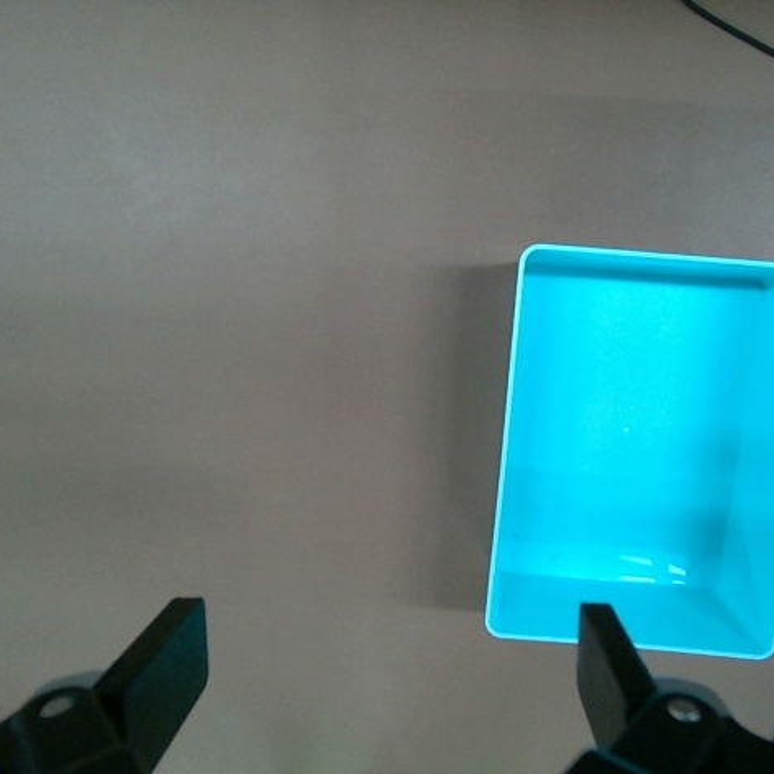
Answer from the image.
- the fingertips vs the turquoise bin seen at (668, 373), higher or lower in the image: lower
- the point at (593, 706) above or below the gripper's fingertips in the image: below
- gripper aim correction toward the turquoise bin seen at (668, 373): right: 21cm, up: 2cm
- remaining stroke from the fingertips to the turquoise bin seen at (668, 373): 39cm
